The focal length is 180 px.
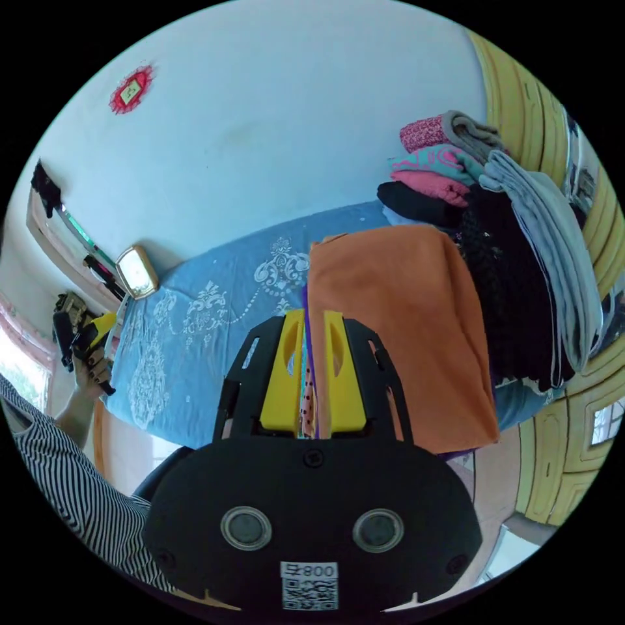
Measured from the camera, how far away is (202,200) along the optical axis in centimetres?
83.9

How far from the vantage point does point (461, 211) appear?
17.01 inches

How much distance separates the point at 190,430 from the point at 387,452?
2.733 feet

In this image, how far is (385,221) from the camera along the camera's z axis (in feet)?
2.690

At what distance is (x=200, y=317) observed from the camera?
84.3 centimetres

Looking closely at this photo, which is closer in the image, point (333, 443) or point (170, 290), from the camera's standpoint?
point (333, 443)

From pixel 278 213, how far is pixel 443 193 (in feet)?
2.922

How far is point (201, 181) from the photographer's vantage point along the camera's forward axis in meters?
0.740

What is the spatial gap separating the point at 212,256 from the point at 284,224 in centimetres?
53.9

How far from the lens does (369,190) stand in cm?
88.0

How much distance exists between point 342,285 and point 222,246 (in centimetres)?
112.4

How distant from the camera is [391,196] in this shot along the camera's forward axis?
26.44 inches

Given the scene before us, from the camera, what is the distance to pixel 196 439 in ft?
1.721

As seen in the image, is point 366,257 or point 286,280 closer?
point 366,257

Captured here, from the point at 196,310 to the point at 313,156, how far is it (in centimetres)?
102.3

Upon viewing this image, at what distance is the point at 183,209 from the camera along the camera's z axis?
33.86 inches

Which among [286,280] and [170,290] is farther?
[170,290]

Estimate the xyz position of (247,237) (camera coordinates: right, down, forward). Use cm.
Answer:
(-44.2, -52.2, 107.3)

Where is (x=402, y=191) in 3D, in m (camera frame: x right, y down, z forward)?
(0.374, -0.543, 0.616)

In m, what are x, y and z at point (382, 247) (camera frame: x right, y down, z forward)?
(0.140, -0.149, 0.349)

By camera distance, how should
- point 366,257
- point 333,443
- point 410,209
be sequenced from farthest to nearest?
point 410,209 → point 366,257 → point 333,443

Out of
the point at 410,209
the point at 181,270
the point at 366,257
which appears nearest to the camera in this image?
the point at 366,257

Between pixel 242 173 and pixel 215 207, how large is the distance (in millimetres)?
281
